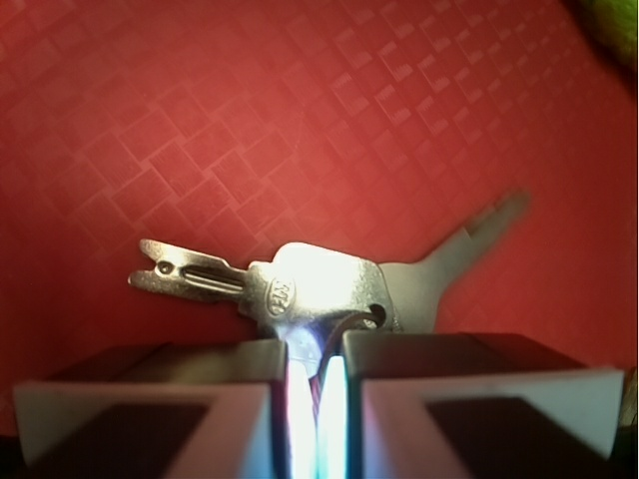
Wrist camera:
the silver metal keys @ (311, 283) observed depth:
79mm
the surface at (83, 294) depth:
66mm
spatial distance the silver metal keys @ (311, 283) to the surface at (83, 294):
49mm
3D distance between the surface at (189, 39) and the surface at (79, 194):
42mm
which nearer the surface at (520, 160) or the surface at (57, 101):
The surface at (57, 101)
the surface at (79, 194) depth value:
65mm
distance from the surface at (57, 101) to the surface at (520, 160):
123mm
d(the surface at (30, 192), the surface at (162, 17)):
47mm
